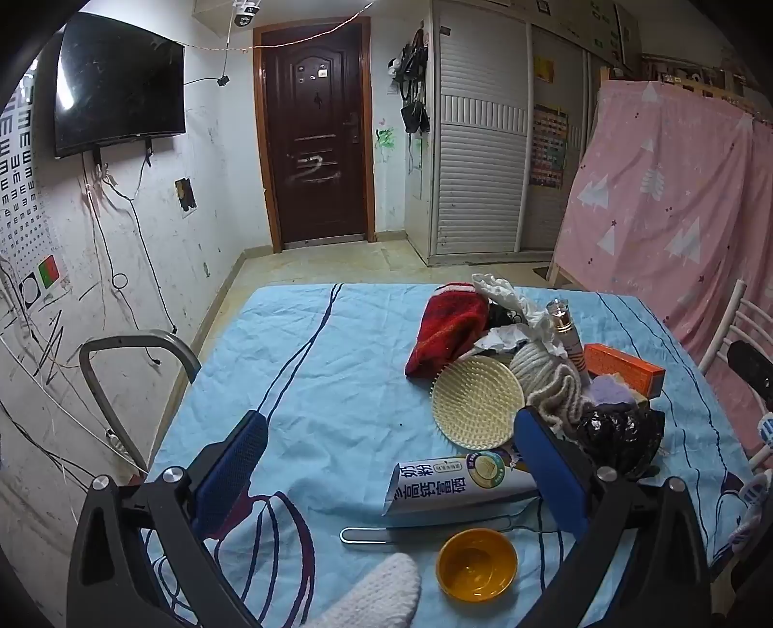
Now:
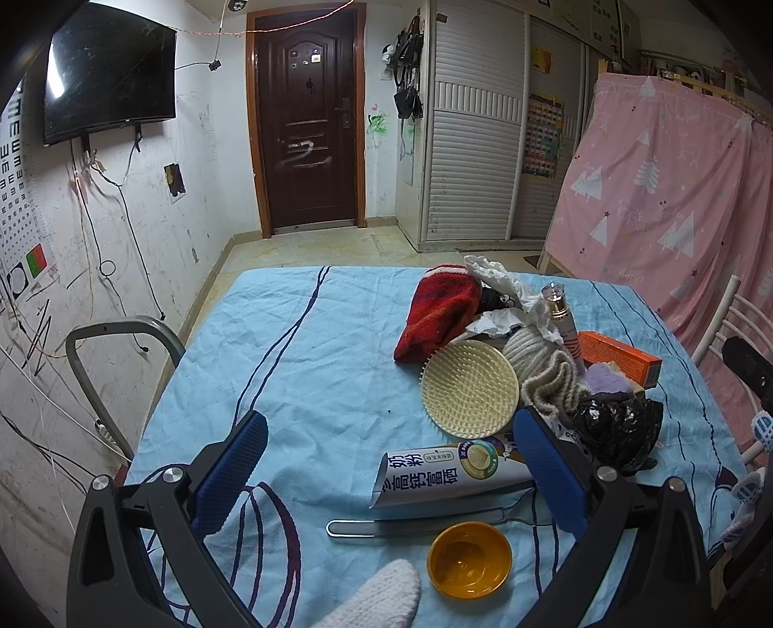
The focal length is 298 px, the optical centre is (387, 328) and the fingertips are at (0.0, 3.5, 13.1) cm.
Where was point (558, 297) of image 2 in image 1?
[563, 313]
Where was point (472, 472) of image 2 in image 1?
[479, 482]
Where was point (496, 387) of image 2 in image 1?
[503, 400]
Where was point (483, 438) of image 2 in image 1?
[490, 450]
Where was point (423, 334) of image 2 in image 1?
[433, 350]
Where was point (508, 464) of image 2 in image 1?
[514, 474]
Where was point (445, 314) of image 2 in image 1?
[454, 331]
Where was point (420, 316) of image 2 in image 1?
[430, 333]
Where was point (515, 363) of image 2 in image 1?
[521, 377]
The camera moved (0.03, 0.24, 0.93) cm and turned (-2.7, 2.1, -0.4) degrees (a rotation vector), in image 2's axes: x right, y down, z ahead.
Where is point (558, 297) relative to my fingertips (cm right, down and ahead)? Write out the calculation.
Same point in image 1: (563, 313)
Lens distortion: too large to triangulate
Depth ≈ 18.3 cm
Right of the camera ≈ 12.0 cm
Down from the camera ≈ -2.2 cm
From the fingertips = (right, down, depth) − fingertips = (12.0, -2.2, 18.3) − (0.0, 3.5, 13.1) = (12.0, -5.7, 5.2) cm
Would closing now pinch that exact spot? no
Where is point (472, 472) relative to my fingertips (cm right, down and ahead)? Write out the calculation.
Same point in image 1: (479, 482)
Lens distortion: too large to triangulate
Depth ≈ 13.8 cm
Right of the camera ≈ 4.4 cm
Down from the camera ≈ 7.5 cm
From the fingertips = (right, down, depth) − fingertips = (4.4, 7.5, 13.8) − (0.0, 3.5, 13.1) = (4.4, 4.0, 0.7) cm
Would closing now pinch that exact spot? no
